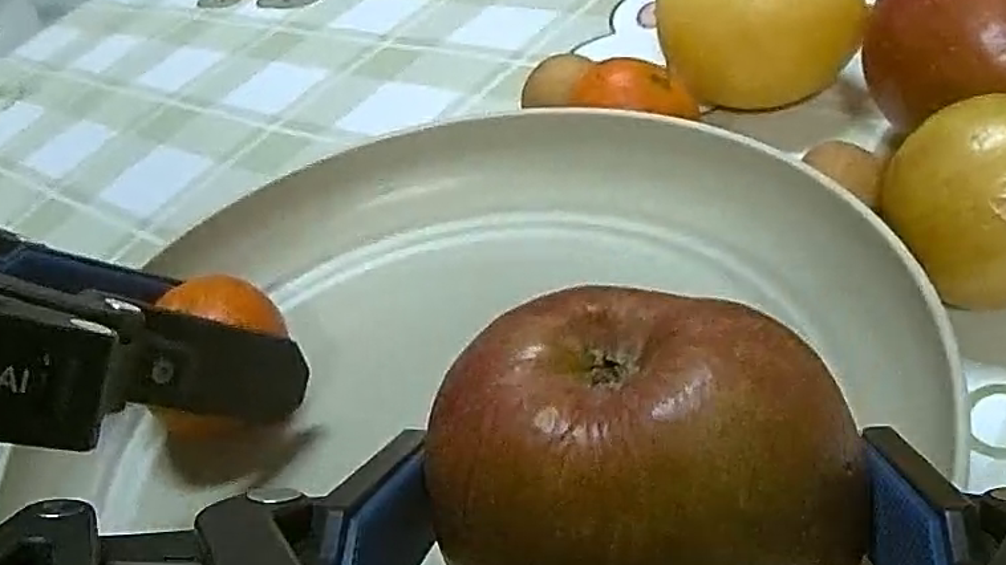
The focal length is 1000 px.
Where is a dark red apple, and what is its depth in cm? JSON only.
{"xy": [644, 476], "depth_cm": 11.1}
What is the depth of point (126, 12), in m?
0.464
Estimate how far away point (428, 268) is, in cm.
25.0
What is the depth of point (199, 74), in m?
0.384
